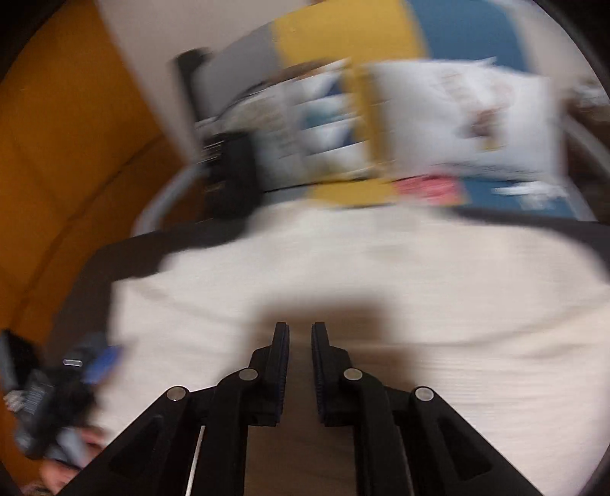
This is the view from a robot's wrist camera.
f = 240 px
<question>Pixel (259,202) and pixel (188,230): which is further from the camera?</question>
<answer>pixel (259,202)</answer>
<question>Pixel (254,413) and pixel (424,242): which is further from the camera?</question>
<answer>pixel (424,242)</answer>
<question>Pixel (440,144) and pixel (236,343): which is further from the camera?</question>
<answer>pixel (440,144)</answer>
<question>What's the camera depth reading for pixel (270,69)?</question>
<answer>505 millimetres</answer>
